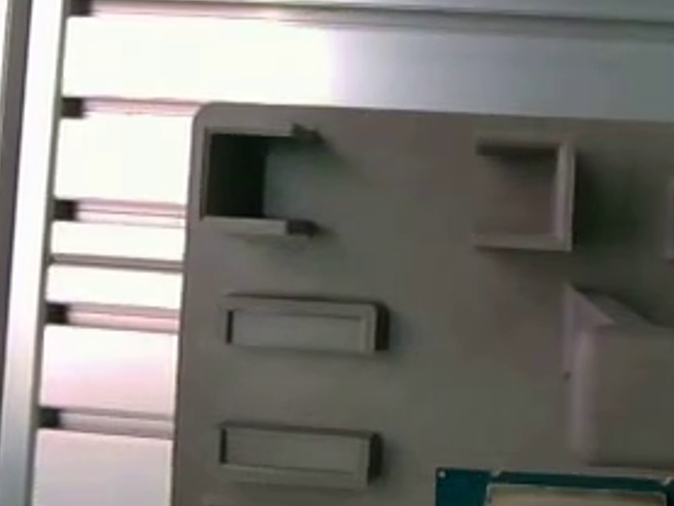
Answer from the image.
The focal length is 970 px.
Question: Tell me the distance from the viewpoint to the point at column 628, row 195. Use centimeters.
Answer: 33.7

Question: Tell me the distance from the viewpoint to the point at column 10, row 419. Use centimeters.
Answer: 38.7

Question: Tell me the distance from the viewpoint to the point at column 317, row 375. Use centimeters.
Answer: 35.8

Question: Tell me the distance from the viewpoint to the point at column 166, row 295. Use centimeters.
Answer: 37.5

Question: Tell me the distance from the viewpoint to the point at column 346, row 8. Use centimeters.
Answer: 35.8

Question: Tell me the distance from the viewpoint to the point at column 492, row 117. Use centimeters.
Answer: 34.6

